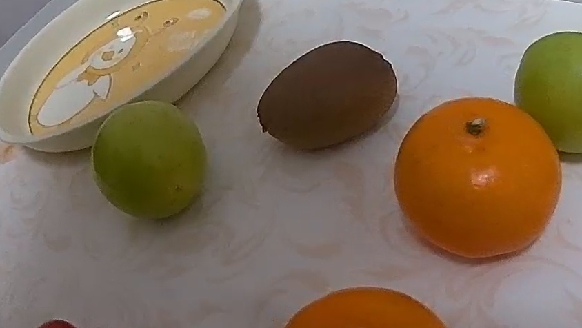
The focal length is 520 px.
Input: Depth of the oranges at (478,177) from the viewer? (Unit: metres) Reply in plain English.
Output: From where the picture was taken, the oranges at (478,177) is about 0.162 m away.
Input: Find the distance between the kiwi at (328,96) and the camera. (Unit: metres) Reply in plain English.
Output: Seen from the camera, the kiwi at (328,96) lies at a depth of 0.218 m.
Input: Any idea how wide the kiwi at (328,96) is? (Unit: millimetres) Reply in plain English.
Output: The kiwi at (328,96) has a width of 65 mm.
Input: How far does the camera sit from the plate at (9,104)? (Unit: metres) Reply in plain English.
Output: The plate at (9,104) has a depth from the camera of 0.297 m.
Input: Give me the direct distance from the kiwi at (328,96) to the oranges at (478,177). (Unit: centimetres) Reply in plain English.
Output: The distance separating the kiwi at (328,96) and the oranges at (478,177) is roughly 8.8 cm.
